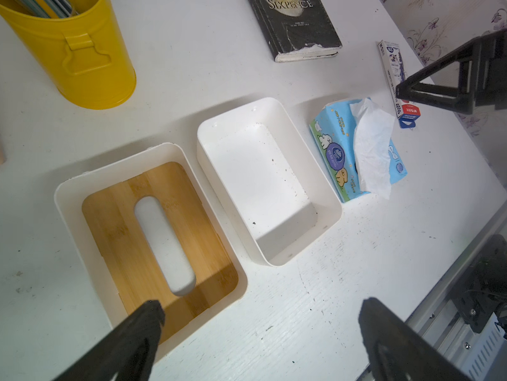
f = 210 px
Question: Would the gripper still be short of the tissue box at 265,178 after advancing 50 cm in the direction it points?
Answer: No.

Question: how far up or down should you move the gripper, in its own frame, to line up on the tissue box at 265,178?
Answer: Down by 4.3 cm.

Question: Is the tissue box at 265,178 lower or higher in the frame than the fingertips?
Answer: Higher.

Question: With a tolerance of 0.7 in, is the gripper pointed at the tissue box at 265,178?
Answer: No.

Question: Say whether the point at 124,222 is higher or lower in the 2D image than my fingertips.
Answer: Higher.

